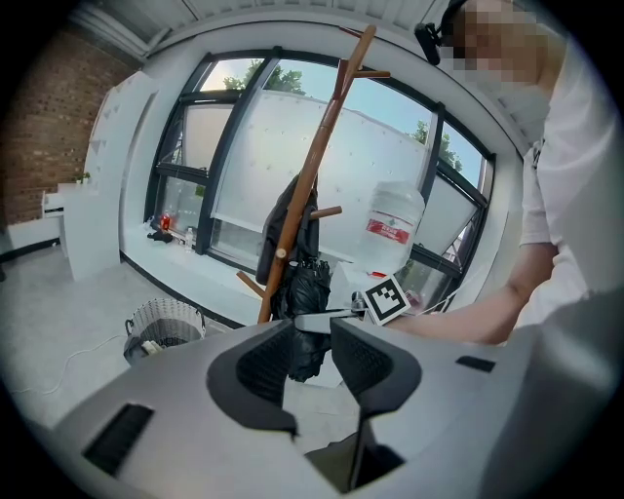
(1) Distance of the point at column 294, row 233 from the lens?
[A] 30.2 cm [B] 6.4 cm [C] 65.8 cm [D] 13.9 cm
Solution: A
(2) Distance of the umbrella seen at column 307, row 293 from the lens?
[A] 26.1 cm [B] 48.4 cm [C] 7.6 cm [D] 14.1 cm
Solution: A
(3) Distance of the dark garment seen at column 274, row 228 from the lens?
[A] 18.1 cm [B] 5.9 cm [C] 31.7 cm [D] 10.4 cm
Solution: C
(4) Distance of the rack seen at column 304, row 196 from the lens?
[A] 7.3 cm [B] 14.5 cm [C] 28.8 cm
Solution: C
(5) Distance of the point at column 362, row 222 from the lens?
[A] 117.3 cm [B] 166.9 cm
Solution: A
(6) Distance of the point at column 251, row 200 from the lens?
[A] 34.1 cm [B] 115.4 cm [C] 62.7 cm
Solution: B
